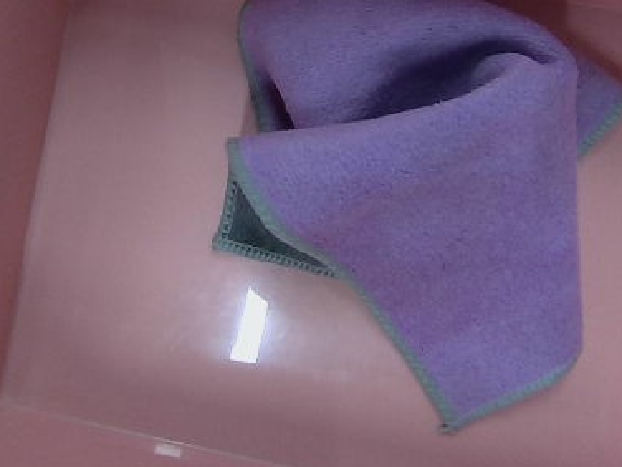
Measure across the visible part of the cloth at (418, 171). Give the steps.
Real size ≈ 16.8 cm
Edge pixels: (238, 36), (579, 293)
Size in the image = sqrt((579 - 238)^2 + (293 - 36)^2) = 427 px
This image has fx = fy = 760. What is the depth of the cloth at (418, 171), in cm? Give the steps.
Distance from the camera = focal length * real size / size in the image = 760 * 16.8 / 427 = 29.9 cm
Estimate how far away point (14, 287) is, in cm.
33.5
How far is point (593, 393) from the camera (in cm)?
32.2
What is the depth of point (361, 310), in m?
0.329
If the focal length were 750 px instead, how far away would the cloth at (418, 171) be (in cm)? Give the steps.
Distance from the camera = focal length * real size / size in the image = 750 * 16.8 / 427 = 29.5 cm
